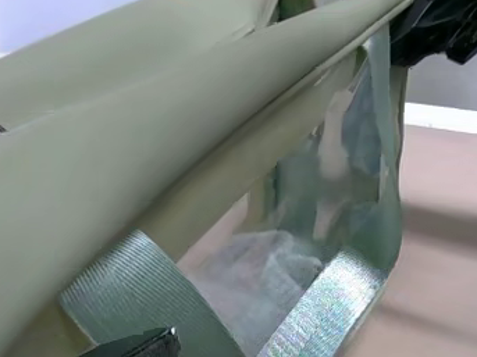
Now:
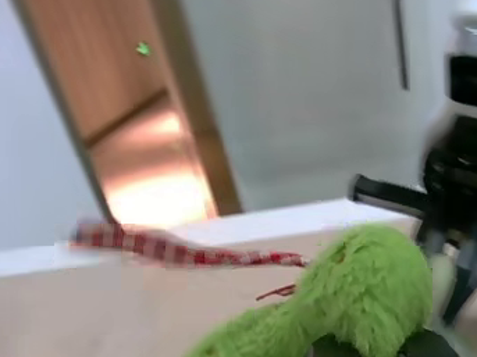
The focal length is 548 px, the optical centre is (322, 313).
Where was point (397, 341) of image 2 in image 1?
moved
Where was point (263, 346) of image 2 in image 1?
moved
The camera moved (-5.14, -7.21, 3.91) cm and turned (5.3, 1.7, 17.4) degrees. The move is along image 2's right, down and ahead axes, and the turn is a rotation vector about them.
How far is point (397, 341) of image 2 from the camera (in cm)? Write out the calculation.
In image 1: it moved, so can't triangulate
Depth ≈ 8.3 cm
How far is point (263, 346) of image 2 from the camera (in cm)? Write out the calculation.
In image 1: it moved, so can't triangulate
Depth ≈ 11.2 cm
